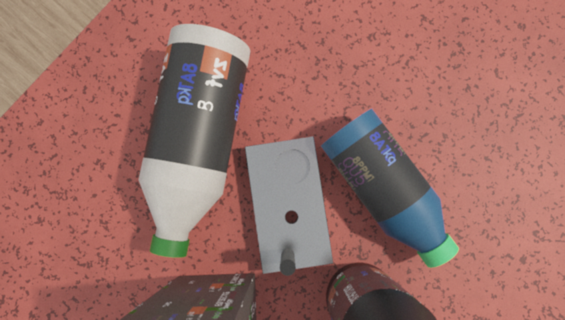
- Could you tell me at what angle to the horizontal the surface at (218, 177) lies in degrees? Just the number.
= 67
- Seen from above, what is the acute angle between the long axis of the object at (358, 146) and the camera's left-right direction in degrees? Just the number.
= 54
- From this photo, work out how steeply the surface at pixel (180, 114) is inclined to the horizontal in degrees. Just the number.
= 4
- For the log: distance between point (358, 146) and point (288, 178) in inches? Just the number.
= 2.8
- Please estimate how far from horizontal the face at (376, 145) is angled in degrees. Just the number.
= 10
